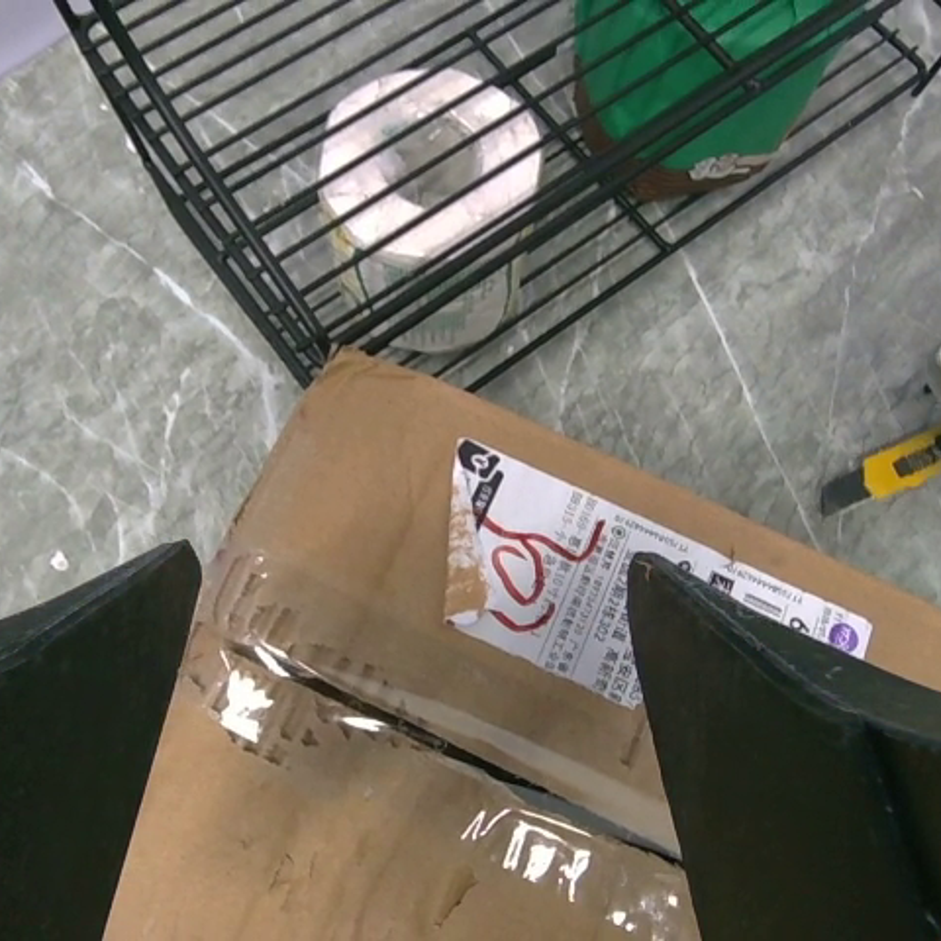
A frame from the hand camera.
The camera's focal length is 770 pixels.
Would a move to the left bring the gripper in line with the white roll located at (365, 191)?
yep

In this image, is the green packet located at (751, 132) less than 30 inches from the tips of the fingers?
yep

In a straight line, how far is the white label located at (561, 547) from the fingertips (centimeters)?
7.7 centimeters

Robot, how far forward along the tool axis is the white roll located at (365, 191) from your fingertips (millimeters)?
222 millimeters

